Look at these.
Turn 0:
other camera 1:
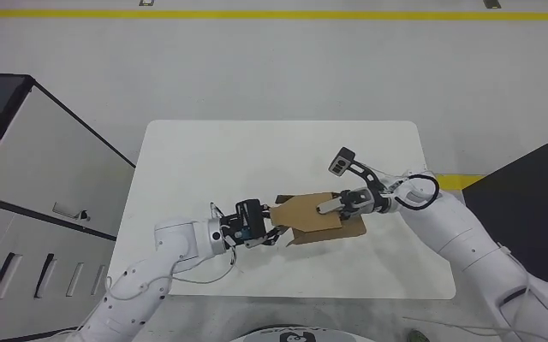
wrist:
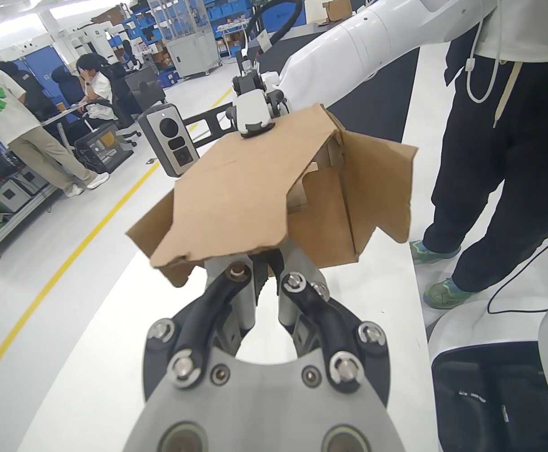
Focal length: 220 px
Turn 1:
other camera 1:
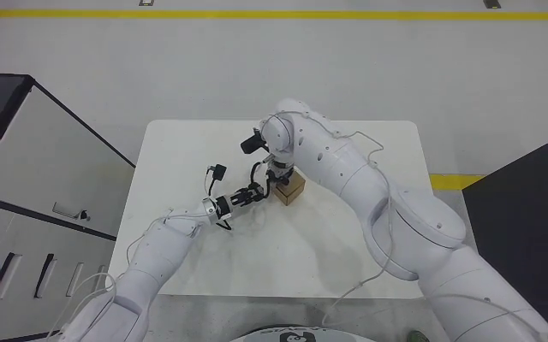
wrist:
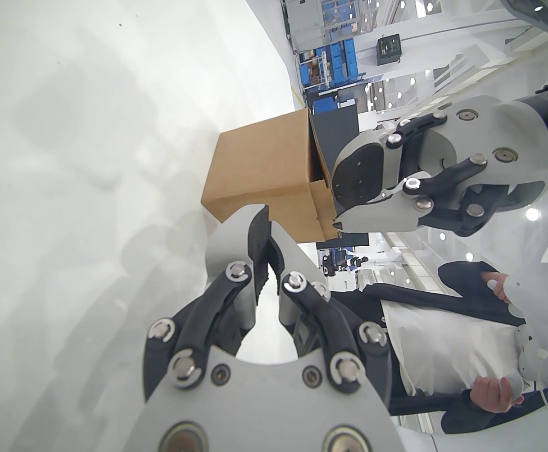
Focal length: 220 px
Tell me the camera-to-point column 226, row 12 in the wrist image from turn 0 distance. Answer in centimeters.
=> It's about 503.5 centimeters away.
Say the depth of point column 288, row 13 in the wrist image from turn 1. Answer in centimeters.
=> It's 472.1 centimeters away.
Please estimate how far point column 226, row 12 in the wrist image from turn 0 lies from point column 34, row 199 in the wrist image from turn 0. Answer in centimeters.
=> Around 608.9 centimeters.
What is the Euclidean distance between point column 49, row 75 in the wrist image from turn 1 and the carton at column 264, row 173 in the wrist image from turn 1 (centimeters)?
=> I'd say 10.9 centimeters.
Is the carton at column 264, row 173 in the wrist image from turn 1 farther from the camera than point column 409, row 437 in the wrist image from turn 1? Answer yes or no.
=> No
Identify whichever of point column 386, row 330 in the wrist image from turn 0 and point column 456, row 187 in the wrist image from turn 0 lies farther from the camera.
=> Point column 456, row 187 in the wrist image from turn 0.
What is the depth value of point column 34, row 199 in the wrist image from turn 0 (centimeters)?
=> About 201.4 centimeters.
